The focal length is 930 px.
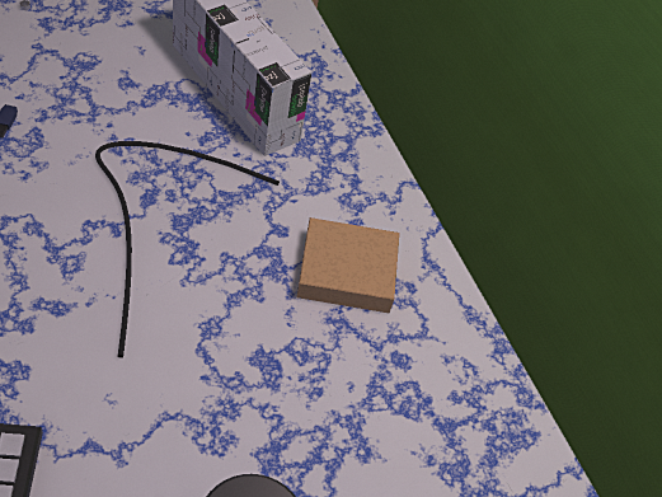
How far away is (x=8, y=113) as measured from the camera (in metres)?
0.833

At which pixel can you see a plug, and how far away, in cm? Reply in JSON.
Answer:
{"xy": [4, 121], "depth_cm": 82.7}

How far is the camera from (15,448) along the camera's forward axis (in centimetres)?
63.8

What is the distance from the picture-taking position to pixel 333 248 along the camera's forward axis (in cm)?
77.4

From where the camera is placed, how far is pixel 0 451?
0.635m

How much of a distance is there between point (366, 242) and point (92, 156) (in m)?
0.260

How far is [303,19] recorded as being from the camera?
0.976 meters

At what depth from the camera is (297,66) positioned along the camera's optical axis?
0.804 m

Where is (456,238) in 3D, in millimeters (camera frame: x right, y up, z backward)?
(154, 12, -1148)

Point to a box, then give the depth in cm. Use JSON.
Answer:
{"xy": [350, 266], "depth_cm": 76.6}

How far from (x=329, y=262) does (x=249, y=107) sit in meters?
0.173

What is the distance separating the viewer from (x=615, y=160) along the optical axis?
2.736 ft

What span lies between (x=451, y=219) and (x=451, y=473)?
50.2 cm

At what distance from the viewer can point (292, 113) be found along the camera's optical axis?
2.727 ft

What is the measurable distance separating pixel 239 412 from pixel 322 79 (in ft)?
1.232

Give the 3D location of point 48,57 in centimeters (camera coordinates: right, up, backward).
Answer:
(-27.5, 18.6, -89.3)
